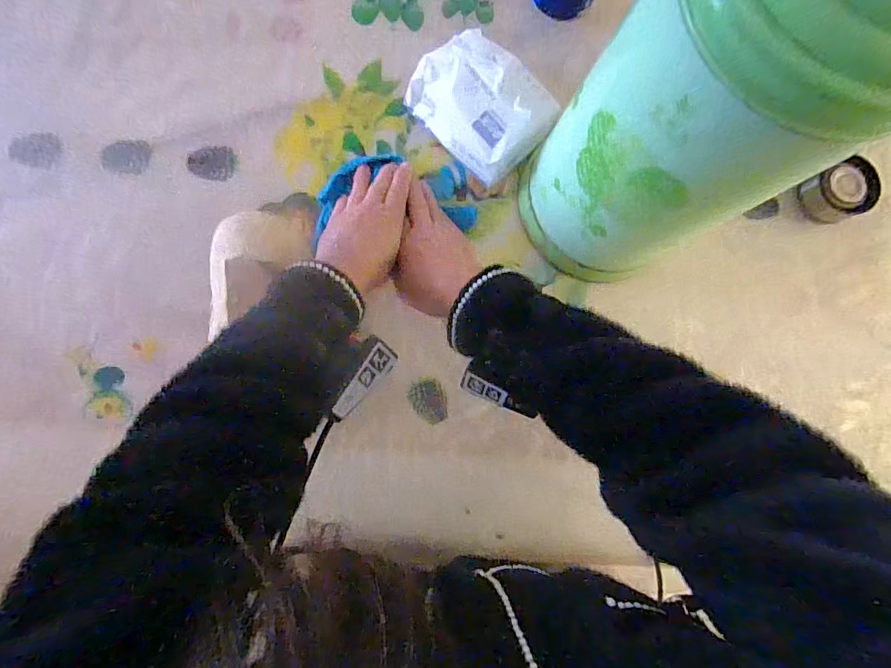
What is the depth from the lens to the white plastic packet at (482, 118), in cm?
44.5
